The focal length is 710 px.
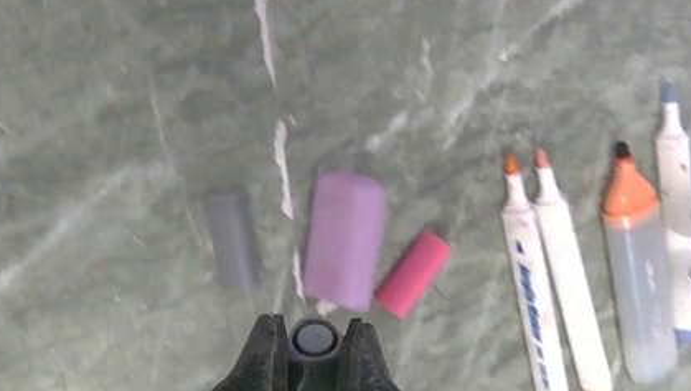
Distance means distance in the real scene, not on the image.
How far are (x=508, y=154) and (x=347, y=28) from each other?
0.250ft

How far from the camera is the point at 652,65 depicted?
277 mm

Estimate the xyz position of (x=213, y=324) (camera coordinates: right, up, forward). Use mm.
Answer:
(-42, -41, 226)

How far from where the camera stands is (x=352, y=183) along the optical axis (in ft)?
0.714

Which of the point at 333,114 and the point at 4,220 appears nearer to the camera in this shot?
the point at 4,220

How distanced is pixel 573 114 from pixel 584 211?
0.128 ft

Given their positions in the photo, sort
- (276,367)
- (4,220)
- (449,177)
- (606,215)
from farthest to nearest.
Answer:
1. (606,215)
2. (449,177)
3. (4,220)
4. (276,367)

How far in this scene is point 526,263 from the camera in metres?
0.259

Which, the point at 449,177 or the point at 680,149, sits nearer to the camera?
the point at 449,177

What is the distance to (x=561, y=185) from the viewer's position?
0.271 meters

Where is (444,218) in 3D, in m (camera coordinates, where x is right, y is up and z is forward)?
(0.035, -0.008, 0.252)

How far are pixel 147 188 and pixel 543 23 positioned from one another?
14.7cm

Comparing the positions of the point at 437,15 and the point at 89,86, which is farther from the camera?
the point at 437,15

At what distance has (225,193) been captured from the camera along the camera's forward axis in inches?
8.58

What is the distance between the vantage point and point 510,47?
25.1 centimetres

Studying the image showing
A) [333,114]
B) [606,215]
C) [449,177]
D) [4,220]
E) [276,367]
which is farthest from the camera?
[606,215]

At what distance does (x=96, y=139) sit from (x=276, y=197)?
0.185 ft

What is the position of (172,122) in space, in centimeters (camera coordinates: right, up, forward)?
(-5.0, 2.1, 21.1)

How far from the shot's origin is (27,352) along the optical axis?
205 millimetres

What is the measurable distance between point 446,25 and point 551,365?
0.135 meters

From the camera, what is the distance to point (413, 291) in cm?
24.1

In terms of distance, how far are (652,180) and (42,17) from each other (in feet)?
0.758

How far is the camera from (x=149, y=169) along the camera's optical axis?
21.1 centimetres
